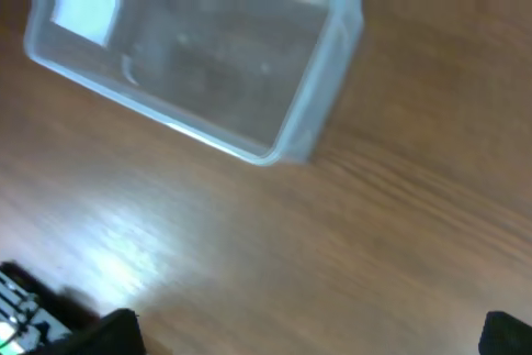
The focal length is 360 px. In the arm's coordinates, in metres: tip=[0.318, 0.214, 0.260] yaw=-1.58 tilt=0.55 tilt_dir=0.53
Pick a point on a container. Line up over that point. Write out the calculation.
Container: at (226, 66)
Where the gripper would land: (389, 241)
Error right in the picture ≈ -0.185 m
Error up in the picture ≈ 0.195 m
Picture right, in the arm's axes = (cos(yaw), sin(yaw)) = (cos(-1.58), sin(-1.58)) = (-0.009, -1.000)
Picture up, in the arm's axes = (-sin(yaw), cos(yaw)) = (1.000, -0.009)
Move = error right * picture right + error up * picture up = -0.185 * (-0.009, -1.000) + 0.195 * (1.000, -0.009) = (0.197, 0.183) m
New position = tip + move = (0.318, 0.214) + (0.197, 0.183) = (0.515, 0.397) m
Length of the move = sqrt(0.197^2 + 0.183^2) = 0.269 m
Lined up to begin with (within 0.02 m)? 0.269 >= 0.02, so no
